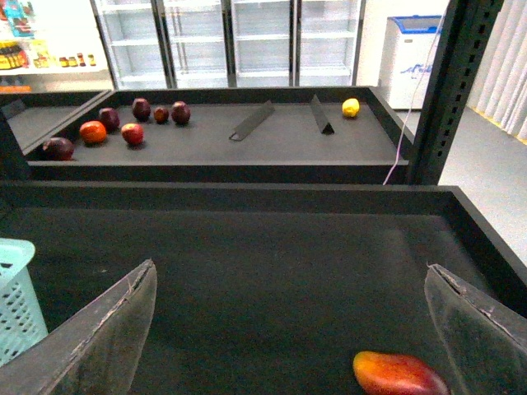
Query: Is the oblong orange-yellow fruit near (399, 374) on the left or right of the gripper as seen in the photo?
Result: right
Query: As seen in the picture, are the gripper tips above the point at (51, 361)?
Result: yes
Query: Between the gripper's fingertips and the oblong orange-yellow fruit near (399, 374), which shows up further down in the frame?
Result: the oblong orange-yellow fruit near (399, 374)
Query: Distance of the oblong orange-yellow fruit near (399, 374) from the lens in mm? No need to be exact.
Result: 424 millimeters
